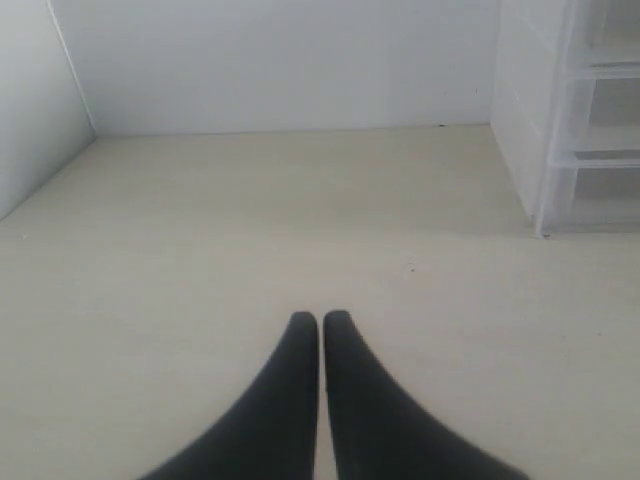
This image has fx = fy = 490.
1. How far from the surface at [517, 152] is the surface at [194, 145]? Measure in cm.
~42.8 centimeters
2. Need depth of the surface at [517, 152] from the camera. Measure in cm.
~52.0 centimeters
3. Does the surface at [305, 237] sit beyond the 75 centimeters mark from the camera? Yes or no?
No
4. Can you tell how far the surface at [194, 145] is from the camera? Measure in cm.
~70.3 centimeters
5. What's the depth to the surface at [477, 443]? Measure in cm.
~29.1 centimeters
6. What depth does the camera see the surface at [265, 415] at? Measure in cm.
~7.3 centimeters
